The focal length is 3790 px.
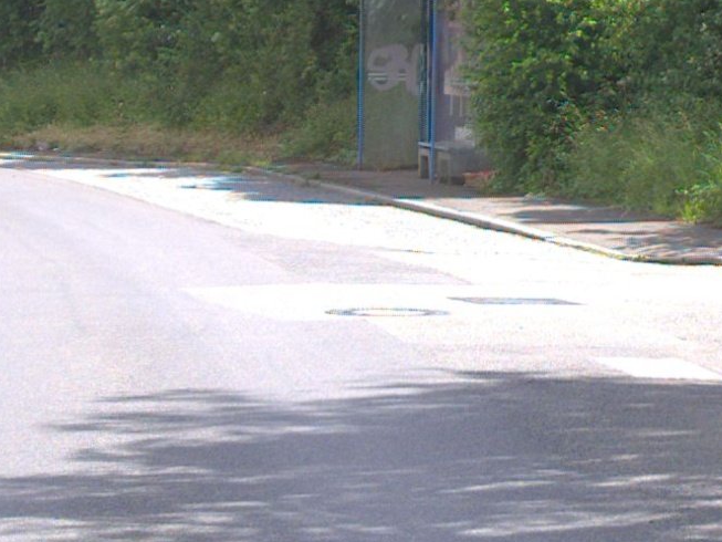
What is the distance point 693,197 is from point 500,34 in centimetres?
707

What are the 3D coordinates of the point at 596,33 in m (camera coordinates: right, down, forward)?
(2.81, -2.80, 45.07)

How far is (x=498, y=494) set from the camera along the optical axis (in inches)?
522

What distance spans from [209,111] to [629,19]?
935 inches

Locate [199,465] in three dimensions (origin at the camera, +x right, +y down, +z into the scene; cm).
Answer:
(-61, 73, 1436)

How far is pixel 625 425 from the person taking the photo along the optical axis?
15881mm

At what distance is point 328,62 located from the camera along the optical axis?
201 ft

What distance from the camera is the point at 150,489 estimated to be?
44.2 ft

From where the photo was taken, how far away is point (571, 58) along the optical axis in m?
44.6

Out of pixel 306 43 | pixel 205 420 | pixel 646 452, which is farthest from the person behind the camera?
pixel 306 43

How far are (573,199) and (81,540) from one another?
99.3 feet

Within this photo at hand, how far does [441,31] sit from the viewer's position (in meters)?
52.7

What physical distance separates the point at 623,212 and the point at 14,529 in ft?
90.8

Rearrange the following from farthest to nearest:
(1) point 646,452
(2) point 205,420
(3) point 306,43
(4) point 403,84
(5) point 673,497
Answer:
1. (3) point 306,43
2. (4) point 403,84
3. (2) point 205,420
4. (1) point 646,452
5. (5) point 673,497

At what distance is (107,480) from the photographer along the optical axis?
13.9m

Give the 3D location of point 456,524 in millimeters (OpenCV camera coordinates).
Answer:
(311, 824, 12466)

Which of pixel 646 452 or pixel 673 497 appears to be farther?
pixel 646 452

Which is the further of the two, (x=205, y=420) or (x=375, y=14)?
(x=375, y=14)

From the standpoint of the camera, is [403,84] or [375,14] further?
[375,14]

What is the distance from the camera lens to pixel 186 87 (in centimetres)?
6777

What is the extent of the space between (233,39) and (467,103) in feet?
51.9

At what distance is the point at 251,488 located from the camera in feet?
44.3

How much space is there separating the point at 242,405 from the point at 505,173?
3014 cm
